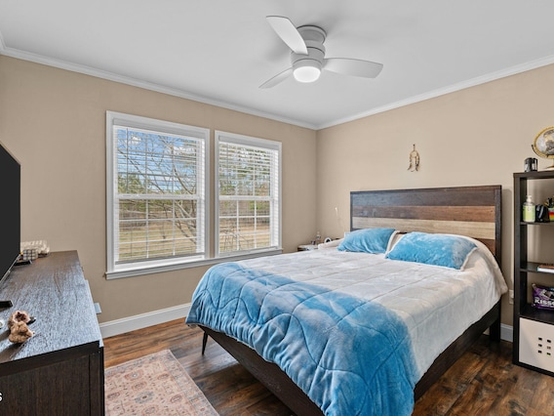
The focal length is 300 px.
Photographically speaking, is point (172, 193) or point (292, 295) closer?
point (292, 295)

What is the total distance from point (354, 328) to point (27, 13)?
9.49 ft

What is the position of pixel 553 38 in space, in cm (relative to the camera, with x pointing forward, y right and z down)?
(229, 216, -132)

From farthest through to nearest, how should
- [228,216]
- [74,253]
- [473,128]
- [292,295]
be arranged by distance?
1. [228,216]
2. [473,128]
3. [74,253]
4. [292,295]

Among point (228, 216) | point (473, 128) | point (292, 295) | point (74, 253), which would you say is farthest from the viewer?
point (228, 216)

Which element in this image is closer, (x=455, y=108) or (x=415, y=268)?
(x=415, y=268)

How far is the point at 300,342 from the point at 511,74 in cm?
318

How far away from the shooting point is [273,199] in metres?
4.42

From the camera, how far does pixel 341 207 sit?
452cm

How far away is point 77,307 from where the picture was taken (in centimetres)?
122

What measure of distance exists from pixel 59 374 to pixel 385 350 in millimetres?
1287

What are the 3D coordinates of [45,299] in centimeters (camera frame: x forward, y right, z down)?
(133, -102, 40)

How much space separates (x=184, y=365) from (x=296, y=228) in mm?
2619

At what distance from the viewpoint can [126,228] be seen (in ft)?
10.4

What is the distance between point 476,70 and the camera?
9.36ft

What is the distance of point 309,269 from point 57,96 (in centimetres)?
277

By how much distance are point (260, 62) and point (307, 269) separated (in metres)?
1.90

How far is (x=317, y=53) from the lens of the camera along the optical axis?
88.5 inches

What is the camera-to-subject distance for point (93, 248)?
2.96 metres

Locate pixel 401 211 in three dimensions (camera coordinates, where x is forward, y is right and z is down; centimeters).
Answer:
(363, 153, 4)

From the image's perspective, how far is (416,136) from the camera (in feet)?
11.7

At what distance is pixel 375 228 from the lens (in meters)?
3.65

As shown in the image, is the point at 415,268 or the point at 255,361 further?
the point at 415,268
